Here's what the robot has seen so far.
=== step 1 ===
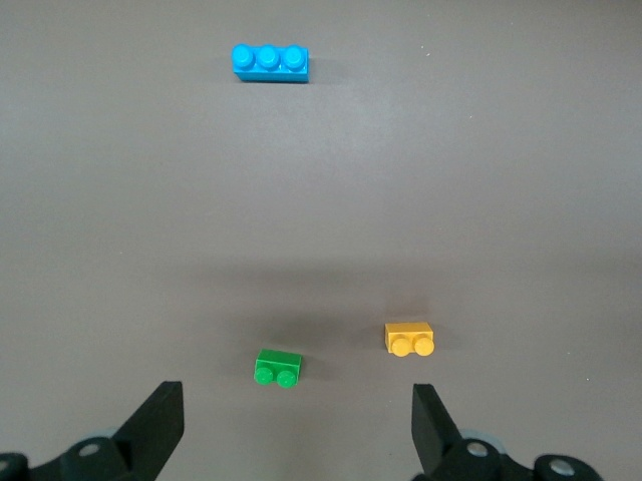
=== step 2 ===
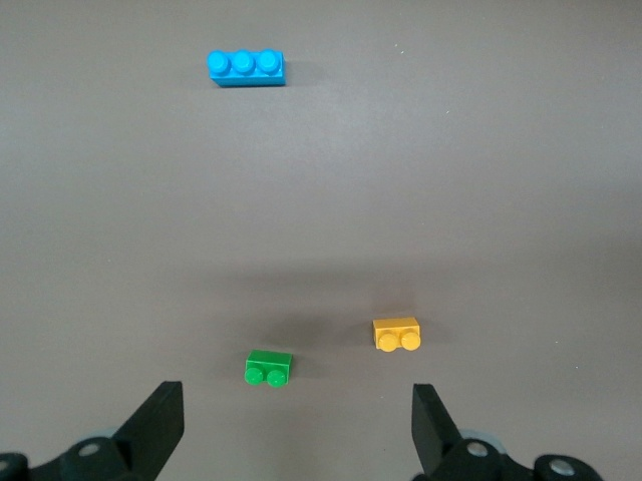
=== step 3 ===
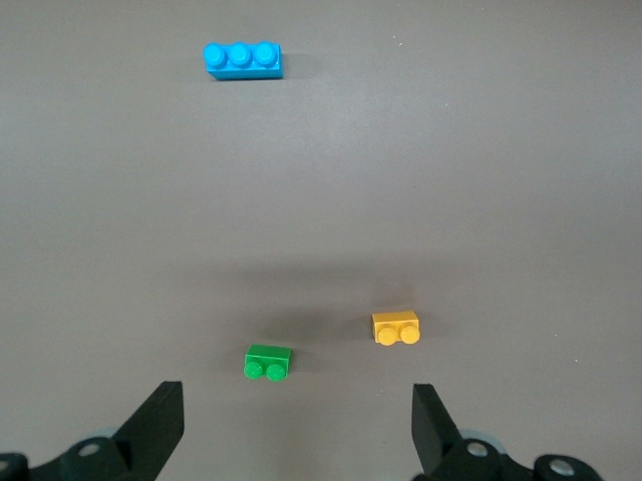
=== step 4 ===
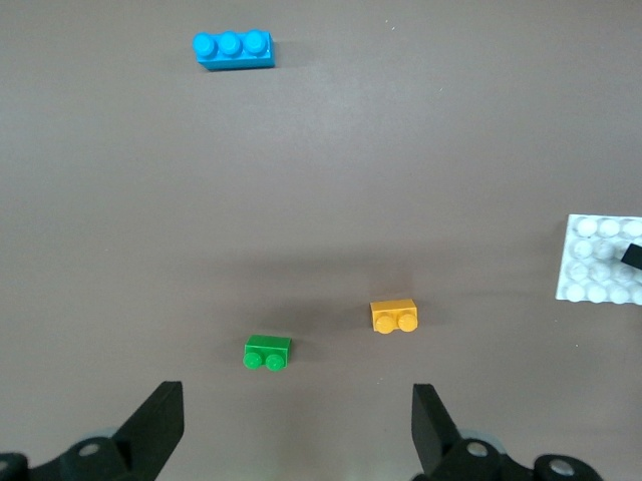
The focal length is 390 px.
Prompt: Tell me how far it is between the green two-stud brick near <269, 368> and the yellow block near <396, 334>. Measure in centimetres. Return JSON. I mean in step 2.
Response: {"estimate_cm": 18.7}

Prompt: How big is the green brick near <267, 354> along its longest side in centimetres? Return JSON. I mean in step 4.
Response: {"estimate_cm": 6.6}

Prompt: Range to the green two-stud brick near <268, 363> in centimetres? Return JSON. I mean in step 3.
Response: {"estimate_cm": 55.4}

